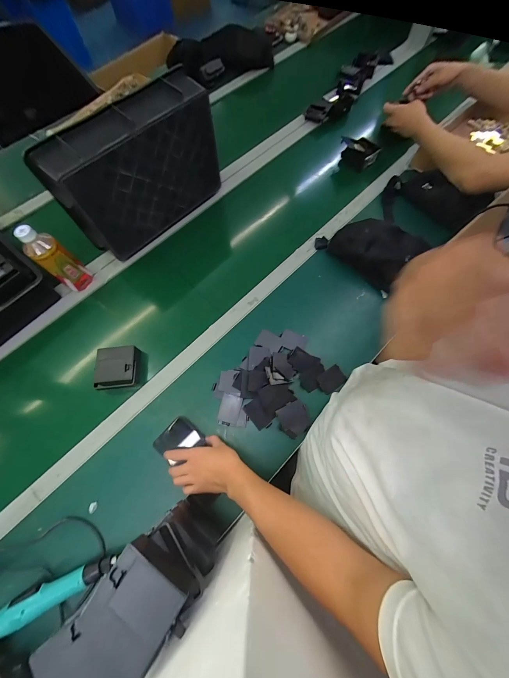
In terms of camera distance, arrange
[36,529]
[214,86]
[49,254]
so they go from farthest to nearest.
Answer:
[214,86]
[49,254]
[36,529]

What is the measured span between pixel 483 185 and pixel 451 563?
848 millimetres

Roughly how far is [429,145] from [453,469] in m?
1.011

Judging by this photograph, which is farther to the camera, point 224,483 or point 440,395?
point 224,483

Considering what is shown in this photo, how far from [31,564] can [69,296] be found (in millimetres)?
585

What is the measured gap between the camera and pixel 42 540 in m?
0.491

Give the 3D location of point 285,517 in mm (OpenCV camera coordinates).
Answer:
(41, 241, 348)

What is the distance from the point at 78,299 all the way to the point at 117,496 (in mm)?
512

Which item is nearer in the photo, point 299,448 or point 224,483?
point 224,483

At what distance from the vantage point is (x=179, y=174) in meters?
0.656

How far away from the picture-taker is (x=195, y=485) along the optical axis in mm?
454

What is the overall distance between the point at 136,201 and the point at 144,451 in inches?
22.84

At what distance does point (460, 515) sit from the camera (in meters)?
0.192

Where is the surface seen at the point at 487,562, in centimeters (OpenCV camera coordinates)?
(14.7, 14.1, 16.2)

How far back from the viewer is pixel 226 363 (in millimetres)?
605

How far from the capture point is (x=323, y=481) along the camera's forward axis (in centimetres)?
43.4

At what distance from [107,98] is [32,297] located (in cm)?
91.3

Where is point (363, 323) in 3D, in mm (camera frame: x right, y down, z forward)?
(283, -39, 666)

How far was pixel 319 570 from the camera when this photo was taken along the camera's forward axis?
0.289 metres

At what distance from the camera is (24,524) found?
1.631ft

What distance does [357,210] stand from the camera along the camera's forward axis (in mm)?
782

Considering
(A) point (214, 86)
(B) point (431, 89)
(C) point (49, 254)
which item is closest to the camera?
(C) point (49, 254)

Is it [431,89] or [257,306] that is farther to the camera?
[431,89]
